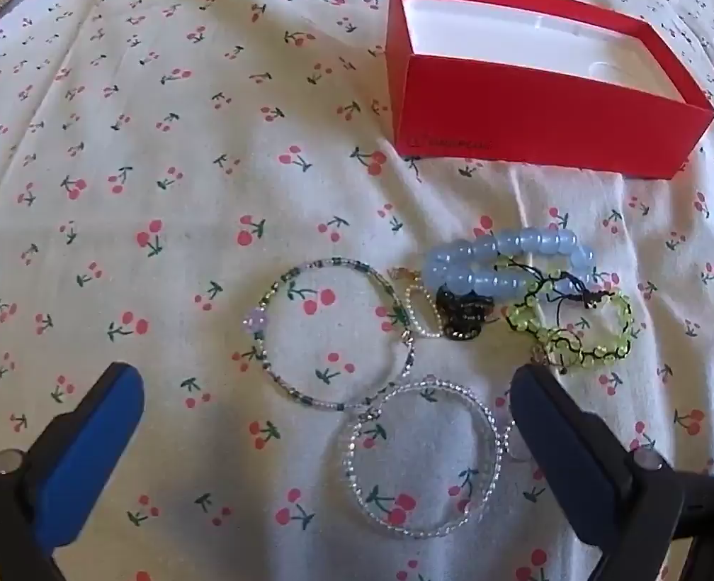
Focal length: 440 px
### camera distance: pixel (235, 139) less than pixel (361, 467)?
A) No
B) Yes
A

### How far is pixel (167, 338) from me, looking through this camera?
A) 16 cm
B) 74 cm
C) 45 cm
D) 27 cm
A

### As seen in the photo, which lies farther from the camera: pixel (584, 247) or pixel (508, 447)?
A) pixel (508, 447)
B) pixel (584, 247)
B

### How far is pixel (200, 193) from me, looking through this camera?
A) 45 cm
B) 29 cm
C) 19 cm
C

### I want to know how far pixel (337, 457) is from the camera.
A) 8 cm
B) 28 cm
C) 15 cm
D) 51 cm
C

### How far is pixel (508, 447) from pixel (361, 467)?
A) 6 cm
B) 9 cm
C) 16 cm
A

